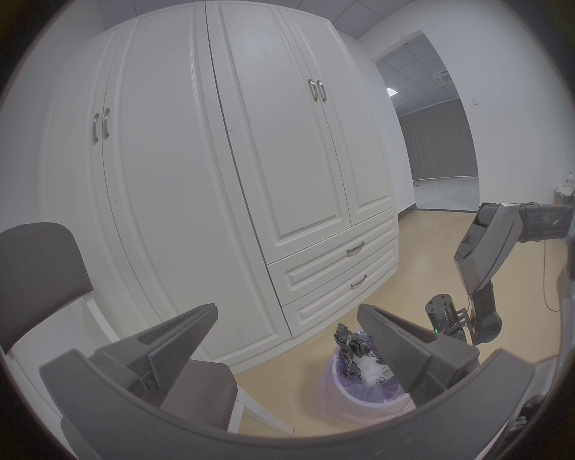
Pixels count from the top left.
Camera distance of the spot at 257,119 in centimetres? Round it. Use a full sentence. The spot at 257,119 appears at a camera distance of 43 cm.
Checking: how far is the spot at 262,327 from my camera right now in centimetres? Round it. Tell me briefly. The depth of the spot at 262,327 is 52 cm.
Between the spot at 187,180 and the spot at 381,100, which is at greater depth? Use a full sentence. Comparing the spot at 187,180 with the spot at 381,100, the object at greater depth is the spot at 381,100.
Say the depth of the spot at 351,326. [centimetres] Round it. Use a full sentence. The distance from the camera to the spot at 351,326 is 64 cm.
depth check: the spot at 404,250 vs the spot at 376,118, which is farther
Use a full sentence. Between the spot at 404,250 and the spot at 376,118, the object deeper in the scene is the spot at 404,250.
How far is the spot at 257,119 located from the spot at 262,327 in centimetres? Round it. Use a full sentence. The direct distance between the spot at 257,119 and the spot at 262,327 works out to 73 cm.
